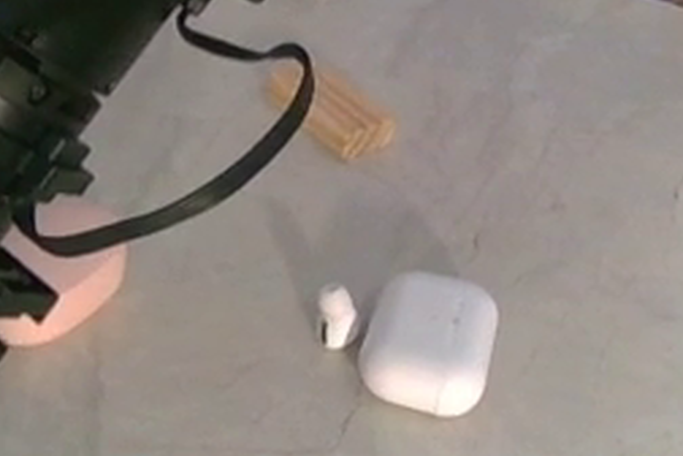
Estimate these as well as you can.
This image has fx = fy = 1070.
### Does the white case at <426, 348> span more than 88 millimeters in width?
No

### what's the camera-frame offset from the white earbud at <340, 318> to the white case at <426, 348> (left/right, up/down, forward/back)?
Right 30 millimeters, down 8 millimeters, back 16 millimeters

